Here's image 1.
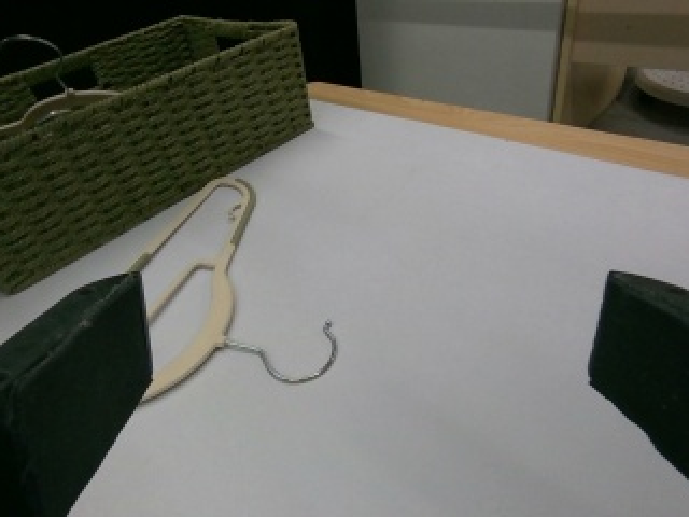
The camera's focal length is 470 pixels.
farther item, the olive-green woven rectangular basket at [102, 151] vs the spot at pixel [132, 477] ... The olive-green woven rectangular basket at [102, 151]
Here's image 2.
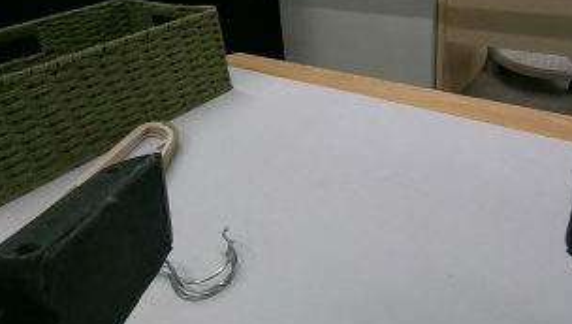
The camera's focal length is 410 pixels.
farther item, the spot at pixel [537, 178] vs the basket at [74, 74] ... The basket at [74, 74]
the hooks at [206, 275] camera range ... 12.9 inches
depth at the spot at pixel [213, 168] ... 17.7 inches
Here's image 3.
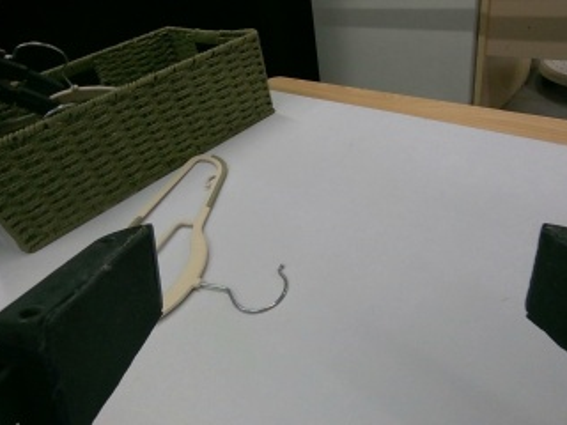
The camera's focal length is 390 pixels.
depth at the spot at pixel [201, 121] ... 20.3 inches
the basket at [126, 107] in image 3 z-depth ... 17.8 inches
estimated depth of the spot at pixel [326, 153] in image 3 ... 18.5 inches
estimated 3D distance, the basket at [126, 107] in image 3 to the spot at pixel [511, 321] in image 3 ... 17.1 inches
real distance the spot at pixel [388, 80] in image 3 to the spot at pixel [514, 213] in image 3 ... 57.9 inches
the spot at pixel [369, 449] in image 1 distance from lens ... 9.8 inches
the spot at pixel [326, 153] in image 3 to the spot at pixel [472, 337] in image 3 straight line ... 11.1 inches
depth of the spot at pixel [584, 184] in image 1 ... 15.9 inches
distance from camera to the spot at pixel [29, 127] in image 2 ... 17.5 inches
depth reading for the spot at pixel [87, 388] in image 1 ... 2.7 inches
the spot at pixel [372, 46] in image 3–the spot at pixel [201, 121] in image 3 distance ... 52.3 inches
